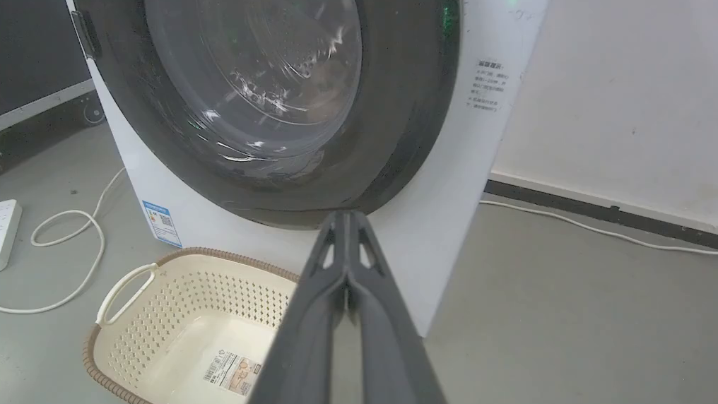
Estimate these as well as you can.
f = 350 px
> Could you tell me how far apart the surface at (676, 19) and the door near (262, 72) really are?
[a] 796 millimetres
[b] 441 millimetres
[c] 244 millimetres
[a]
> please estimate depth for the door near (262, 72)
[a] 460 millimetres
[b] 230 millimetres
[a]
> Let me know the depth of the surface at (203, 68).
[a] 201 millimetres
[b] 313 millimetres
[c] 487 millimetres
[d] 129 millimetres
[c]
